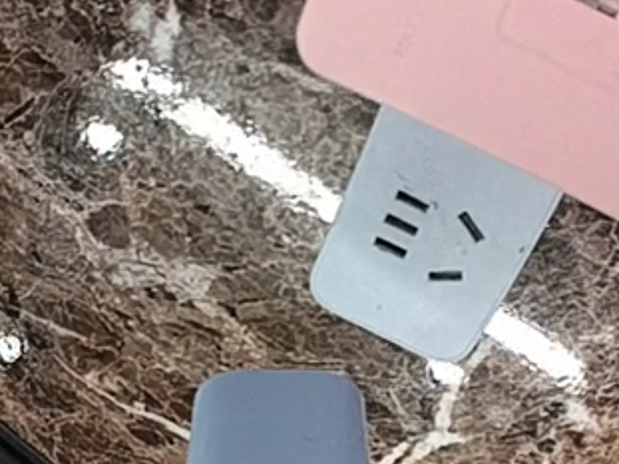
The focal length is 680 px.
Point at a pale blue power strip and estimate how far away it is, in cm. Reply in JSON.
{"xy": [438, 226], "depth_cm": 14.9}
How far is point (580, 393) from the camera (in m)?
0.179
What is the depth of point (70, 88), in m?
0.204
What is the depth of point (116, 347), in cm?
23.4
